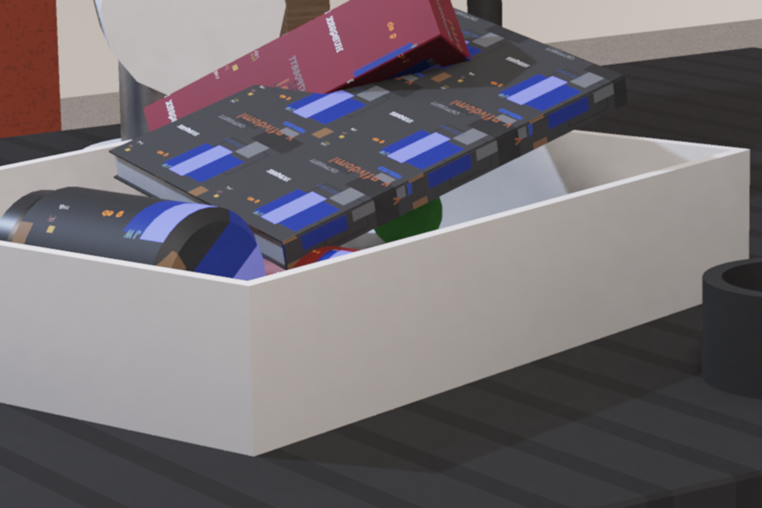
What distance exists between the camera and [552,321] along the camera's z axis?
1.40 meters

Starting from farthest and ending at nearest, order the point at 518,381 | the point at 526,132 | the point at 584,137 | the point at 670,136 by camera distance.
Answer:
the point at 670,136 → the point at 584,137 → the point at 526,132 → the point at 518,381

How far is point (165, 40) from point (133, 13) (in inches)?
0.98

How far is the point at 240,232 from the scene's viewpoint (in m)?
1.35

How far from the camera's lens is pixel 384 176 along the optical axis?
1421 mm

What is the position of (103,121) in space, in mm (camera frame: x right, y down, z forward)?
(-575, -274, 5970)

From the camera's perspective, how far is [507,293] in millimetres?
1370

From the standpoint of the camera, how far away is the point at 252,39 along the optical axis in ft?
5.64

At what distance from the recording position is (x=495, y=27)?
1.55 metres

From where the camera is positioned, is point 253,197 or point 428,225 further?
point 428,225

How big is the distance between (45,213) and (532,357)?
0.24 metres

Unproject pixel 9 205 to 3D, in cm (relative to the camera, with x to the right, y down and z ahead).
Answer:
(-19.5, -2.6, 151.5)

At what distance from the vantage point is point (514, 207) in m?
1.62

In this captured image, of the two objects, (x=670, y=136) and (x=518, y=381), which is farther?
(x=670, y=136)

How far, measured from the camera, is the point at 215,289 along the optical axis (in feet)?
4.05

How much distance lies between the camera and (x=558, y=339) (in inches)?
55.43

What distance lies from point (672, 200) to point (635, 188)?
0.118ft

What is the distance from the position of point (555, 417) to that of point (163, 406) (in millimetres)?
176

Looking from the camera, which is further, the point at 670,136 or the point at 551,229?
the point at 670,136

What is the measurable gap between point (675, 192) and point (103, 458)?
37.8cm

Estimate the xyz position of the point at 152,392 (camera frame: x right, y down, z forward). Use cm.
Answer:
(-10.1, 6.1, 127.1)

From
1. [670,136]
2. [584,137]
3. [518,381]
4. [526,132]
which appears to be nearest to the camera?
[518,381]

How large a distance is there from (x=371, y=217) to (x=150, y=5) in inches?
13.94
